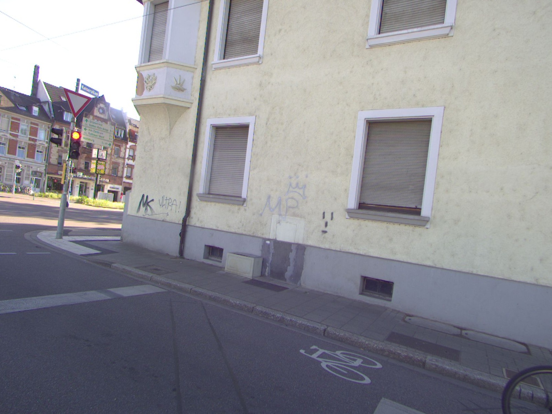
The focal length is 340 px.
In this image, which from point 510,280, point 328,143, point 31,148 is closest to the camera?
point 510,280

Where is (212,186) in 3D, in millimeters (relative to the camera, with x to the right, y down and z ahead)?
(-1678, -513, 8896)

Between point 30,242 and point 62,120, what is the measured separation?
56255mm

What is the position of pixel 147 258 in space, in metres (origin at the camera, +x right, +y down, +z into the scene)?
(-3.20, 1.23, 8.39)

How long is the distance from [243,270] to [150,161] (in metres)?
4.71

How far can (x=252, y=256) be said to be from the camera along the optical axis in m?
7.69

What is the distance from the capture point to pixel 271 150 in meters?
7.87

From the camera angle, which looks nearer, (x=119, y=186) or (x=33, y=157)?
(x=33, y=157)

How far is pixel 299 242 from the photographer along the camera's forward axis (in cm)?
738

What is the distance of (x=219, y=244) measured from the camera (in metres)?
8.34

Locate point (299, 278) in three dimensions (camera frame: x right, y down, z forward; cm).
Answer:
(50, 146, 722)

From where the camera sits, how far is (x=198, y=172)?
353 inches

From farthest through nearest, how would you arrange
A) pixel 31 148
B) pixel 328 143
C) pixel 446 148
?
1. pixel 31 148
2. pixel 328 143
3. pixel 446 148

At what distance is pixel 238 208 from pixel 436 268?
4444mm

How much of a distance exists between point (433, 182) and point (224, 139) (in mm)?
5040

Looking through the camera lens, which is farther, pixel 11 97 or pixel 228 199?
pixel 11 97

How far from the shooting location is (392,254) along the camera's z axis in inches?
253

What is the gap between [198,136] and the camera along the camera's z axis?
29.6 feet

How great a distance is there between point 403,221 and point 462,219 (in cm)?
94

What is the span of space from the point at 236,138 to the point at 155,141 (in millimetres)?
2844

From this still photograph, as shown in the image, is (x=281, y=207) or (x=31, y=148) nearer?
(x=281, y=207)

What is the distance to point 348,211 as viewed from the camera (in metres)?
6.77

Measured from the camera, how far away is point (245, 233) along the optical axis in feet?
26.5
